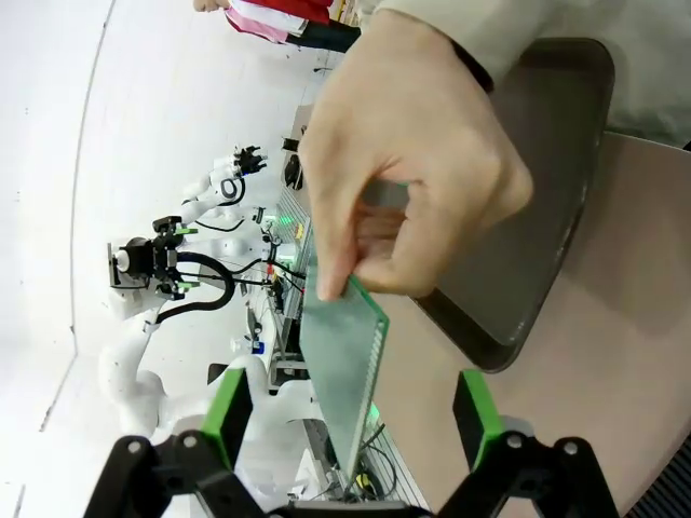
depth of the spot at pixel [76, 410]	272cm
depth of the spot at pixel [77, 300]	307cm
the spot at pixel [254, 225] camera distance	268cm
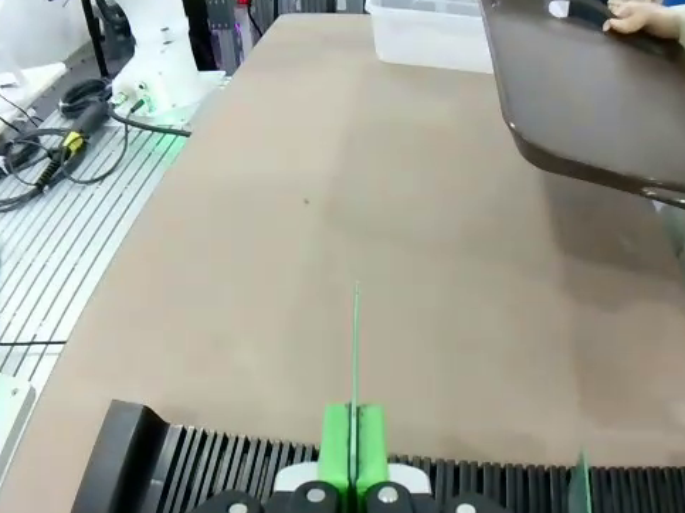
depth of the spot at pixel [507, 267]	46cm
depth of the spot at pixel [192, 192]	56cm
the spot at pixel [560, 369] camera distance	38cm
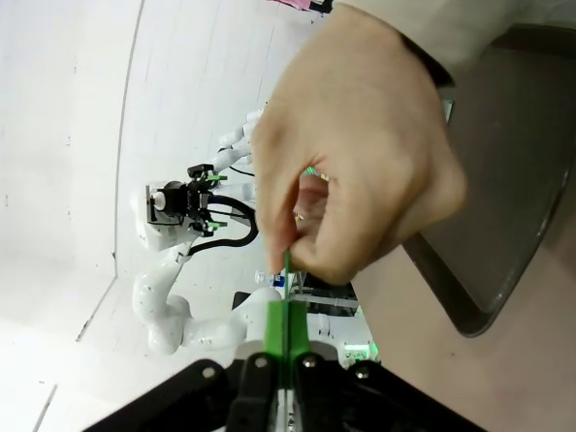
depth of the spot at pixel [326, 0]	202cm
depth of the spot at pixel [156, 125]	311cm
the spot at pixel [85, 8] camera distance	254cm
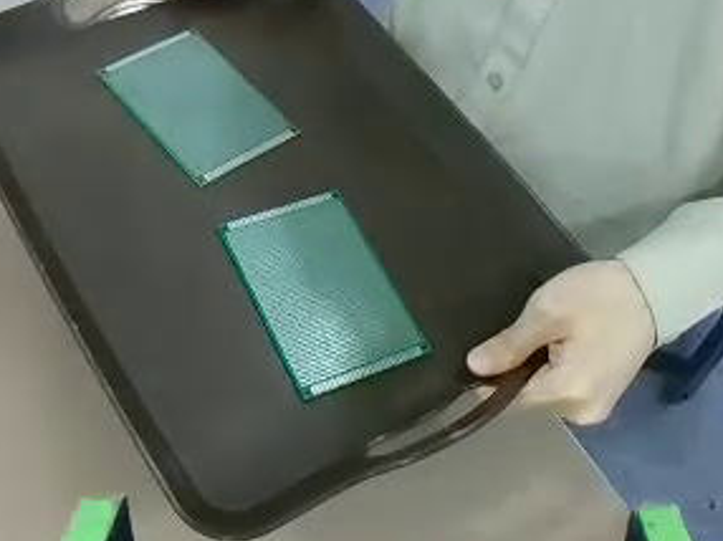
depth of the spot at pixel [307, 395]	48cm
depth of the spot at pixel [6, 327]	59cm
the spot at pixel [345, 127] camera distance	59cm
